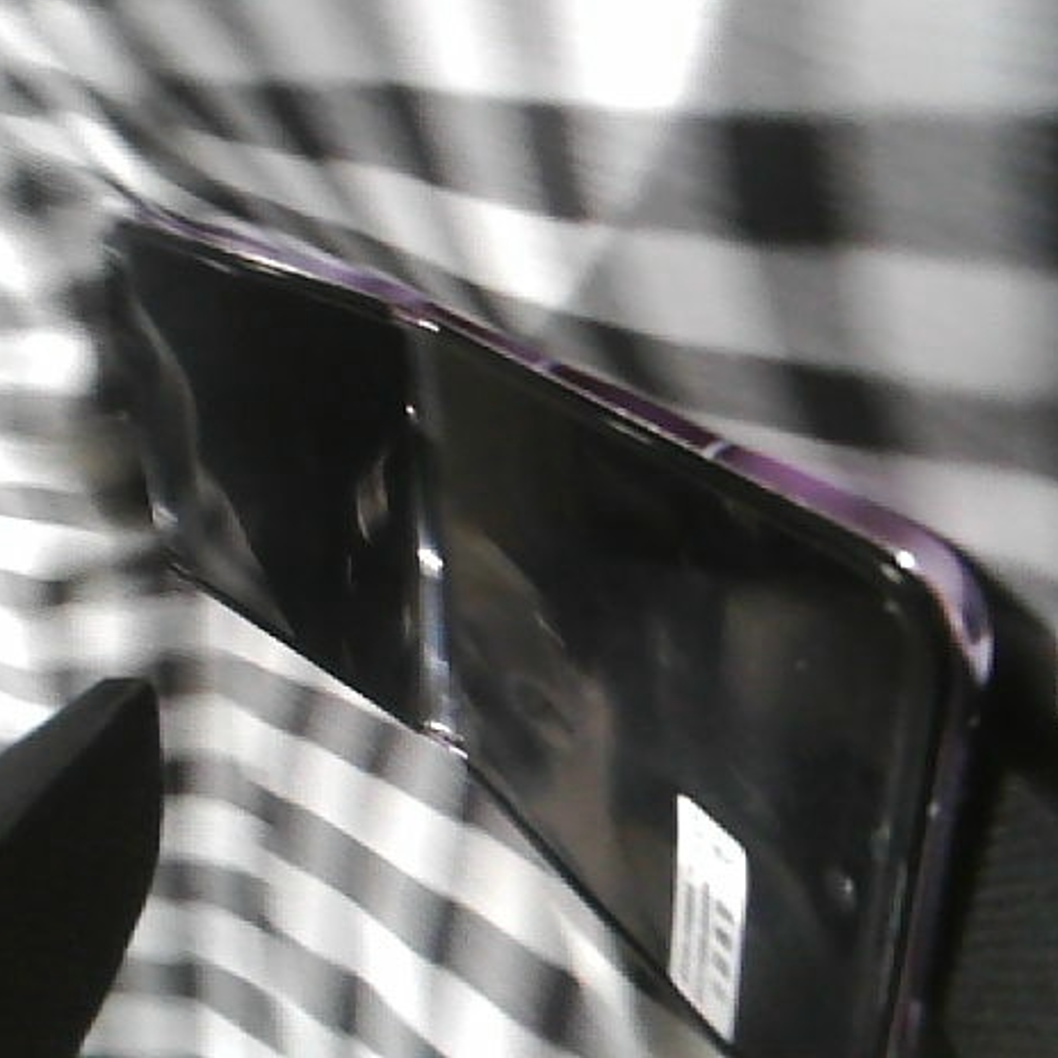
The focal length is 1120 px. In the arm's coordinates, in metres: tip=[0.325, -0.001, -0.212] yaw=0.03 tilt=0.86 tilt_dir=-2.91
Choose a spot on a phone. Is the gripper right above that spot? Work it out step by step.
Phone: at (548, 650)
Going straight down, the gripper lands at: (580, 725)
Error right in the picture ≈ -0.006 m
Error up in the picture ≈ 0.007 m
Picture right, in the arm's axes = (cos(yaw), sin(yaw)) = (cos(0.03), sin(0.03)) = (1.000, 0.030)
Picture up, in the arm's axes = (-sin(yaw), cos(yaw)) = (-0.030, 1.000)
Move = error right × picture right + error up × picture up = -0.006 × (1.000, 0.030) + 0.007 × (-0.030, 1.000) = (-0.006, 0.007) m
New position = tip + move = (0.325, -0.001) + (-0.006, 0.007) = (0.319, 0.006) m
Distance to move = √((-0.006)² + 0.007²) = 0.009 m
Lined up (within 0.02 m)? 0.009 < 0.02, so yes
